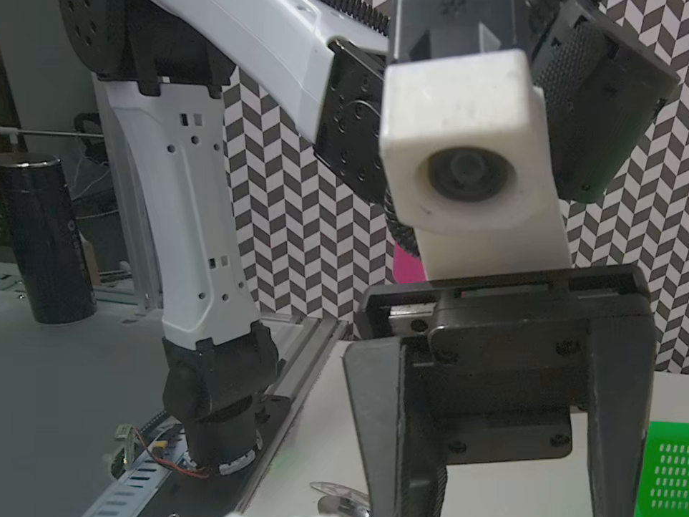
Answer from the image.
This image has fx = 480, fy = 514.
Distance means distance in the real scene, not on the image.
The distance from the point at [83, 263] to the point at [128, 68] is 50.3 centimeters.
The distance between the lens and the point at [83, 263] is 83.5 centimeters.
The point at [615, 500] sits 10.8 centimeters from the camera.
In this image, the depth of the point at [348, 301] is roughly 80.6 centimeters.
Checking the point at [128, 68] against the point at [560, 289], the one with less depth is the point at [560, 289].
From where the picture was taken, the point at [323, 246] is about 78.9 centimeters away.
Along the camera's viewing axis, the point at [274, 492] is 50.4 centimeters out.
